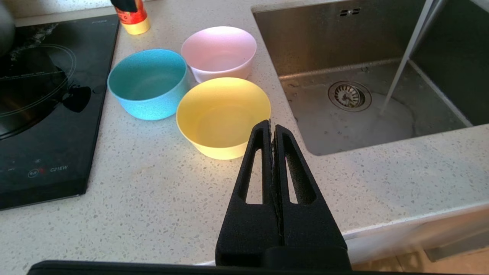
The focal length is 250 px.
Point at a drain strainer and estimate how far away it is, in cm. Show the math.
Location: (348, 94)
Opposite edges: (328, 96), (371, 96)
Apparent size = 371 − 328 = 43 px
Actual size ≈ 11.2 cm
Distance from the camera = focal length × actual size / apparent size = 250 × 11.2 / 43 = 65.1 cm
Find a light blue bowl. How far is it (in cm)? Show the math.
Location: (148, 83)
Opposite edges: (110, 92), (187, 78)
Apparent size = √((187 − 110)² + (92 − 78)²) = 78 px
Actual size ≈ 11.6 cm
Distance from the camera = focal length × actual size / apparent size = 250 × 11.6 / 78 = 37.2 cm
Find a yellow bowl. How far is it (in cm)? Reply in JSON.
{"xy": [223, 107], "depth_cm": 36.6}
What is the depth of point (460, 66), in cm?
59.9
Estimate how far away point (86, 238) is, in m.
0.279
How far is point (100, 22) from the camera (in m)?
0.544
